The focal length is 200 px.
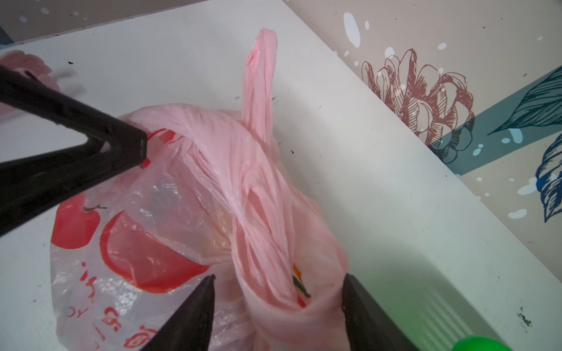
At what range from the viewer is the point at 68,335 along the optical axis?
14.9cm

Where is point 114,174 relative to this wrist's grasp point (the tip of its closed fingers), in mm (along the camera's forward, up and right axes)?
(5, 50, -83)

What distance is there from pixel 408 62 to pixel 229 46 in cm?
34.1

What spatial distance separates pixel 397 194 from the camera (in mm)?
344

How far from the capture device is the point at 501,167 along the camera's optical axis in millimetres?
369

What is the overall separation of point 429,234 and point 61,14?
0.69m

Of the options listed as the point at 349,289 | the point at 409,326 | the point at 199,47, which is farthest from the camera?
the point at 199,47

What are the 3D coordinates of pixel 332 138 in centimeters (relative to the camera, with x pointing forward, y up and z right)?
(34.8, 5.6, 9.2)

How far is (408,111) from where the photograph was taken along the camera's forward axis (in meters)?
0.42

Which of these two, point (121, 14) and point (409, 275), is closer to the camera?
point (409, 275)

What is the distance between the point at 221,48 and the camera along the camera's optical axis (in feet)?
1.15

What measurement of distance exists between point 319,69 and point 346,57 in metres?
0.09

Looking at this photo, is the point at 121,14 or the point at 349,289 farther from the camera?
the point at 121,14

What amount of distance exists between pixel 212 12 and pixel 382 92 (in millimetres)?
381

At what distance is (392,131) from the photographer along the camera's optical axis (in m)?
0.40

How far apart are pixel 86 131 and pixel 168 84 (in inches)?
9.97

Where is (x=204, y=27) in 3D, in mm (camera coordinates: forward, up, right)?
(356, 245, -137)

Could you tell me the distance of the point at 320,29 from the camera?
17.88 inches

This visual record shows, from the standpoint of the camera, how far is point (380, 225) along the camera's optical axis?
0.31 metres

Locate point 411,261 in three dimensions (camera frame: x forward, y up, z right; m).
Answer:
(0.303, -0.128, 0.202)

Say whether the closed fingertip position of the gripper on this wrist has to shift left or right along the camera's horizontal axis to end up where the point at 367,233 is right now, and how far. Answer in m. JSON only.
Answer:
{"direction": "right", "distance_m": 0.134}

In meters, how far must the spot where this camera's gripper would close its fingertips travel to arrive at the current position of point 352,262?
0.22

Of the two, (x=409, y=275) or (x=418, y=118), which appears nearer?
(x=409, y=275)

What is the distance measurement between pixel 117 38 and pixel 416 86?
0.53 m

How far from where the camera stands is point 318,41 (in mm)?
443

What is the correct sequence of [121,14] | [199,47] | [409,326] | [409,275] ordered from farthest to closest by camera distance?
[121,14] → [199,47] → [409,275] → [409,326]

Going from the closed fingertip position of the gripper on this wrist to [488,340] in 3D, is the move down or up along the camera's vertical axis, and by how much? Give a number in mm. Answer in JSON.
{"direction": "down", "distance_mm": 95}
